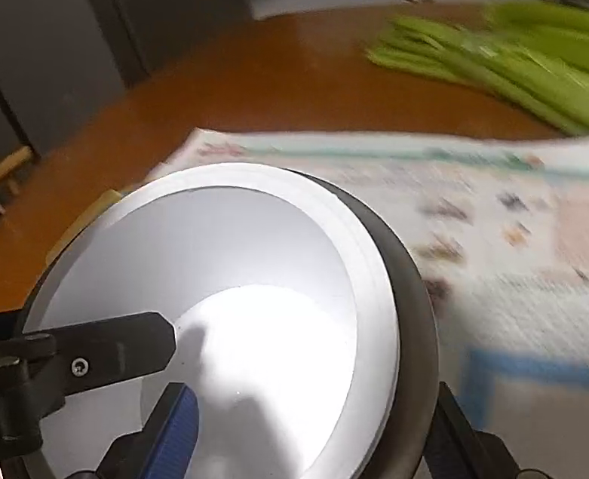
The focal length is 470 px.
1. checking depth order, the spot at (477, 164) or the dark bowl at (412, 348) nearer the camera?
the dark bowl at (412, 348)
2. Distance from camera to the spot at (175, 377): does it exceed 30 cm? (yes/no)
no
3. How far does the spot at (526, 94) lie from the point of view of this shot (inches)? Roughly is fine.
approx. 14 in
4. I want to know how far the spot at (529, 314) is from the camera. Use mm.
approx. 226 mm
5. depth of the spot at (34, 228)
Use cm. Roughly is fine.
approx. 42 cm
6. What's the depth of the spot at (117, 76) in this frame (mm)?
approx. 922 mm
